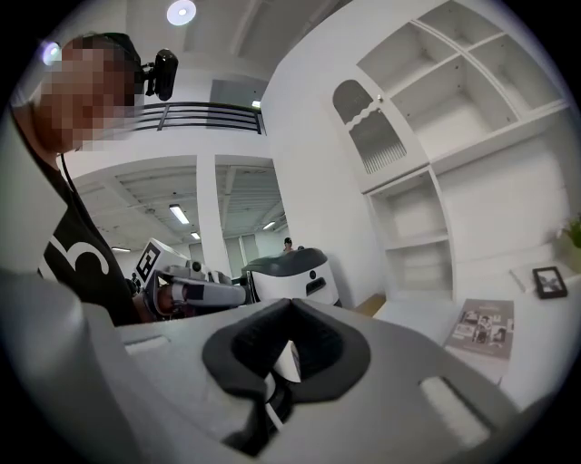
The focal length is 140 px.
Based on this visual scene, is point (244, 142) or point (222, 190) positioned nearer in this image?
point (244, 142)

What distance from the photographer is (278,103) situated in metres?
1.541

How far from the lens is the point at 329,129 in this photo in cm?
95.7

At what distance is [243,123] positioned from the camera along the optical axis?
1.992 m

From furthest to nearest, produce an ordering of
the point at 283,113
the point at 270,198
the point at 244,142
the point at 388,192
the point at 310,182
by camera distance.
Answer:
the point at 270,198 → the point at 244,142 → the point at 283,113 → the point at 310,182 → the point at 388,192

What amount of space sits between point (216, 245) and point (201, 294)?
1.275 m

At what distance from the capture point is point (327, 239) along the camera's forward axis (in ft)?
3.873

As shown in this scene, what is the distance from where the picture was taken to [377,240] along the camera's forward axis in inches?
21.72

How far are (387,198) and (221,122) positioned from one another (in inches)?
103.87

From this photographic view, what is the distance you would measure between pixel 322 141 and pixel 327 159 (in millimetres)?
181

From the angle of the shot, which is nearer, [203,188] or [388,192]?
[388,192]

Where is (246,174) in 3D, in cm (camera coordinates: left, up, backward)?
(86.0, 109.7, -246.0)

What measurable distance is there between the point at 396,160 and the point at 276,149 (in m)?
1.697

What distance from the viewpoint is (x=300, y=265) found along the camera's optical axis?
795 millimetres

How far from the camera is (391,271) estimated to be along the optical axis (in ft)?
1.743

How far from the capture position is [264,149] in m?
1.835

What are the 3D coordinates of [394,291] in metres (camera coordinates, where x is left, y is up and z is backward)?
(-0.486, -0.284, -0.526)

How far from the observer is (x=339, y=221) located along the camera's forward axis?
1038 mm

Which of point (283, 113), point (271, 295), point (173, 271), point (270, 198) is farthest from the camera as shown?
point (270, 198)

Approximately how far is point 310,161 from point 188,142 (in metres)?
1.548

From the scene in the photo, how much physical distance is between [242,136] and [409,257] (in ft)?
7.630

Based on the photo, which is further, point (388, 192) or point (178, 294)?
point (388, 192)

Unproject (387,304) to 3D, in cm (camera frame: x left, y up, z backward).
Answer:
(-42.8, -32.9, -49.4)
